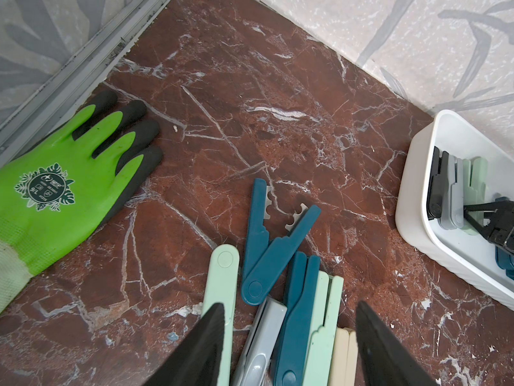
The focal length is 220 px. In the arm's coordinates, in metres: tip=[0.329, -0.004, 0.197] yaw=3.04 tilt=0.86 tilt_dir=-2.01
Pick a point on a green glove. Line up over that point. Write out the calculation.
Green glove: at (49, 197)
Spot straight below the gripper: (237, 289)
Error right in the image ~ -0.182 m
Error up in the image ~ 0.080 m
Image right, in the arm's axes = (cos(yaw), sin(yaw)) = (cos(3.04), sin(3.04)) = (-0.995, 0.101)
Image up, in the arm's axes = (-sin(yaw), cos(yaw)) = (-0.101, -0.995)
Move = error right * image right + error up * image up = -0.182 * (-0.995, 0.101) + 0.080 * (-0.101, -0.995) = (0.173, -0.098) m
Target = tip + move = (0.329, -0.004) + (0.173, -0.098) = (0.502, -0.102) m
Length of the move = sqrt(0.173**2 + (-0.098)**2) = 0.199 m
Lined up to begin with (within 0.02 m)? 0.199 >= 0.02, so no
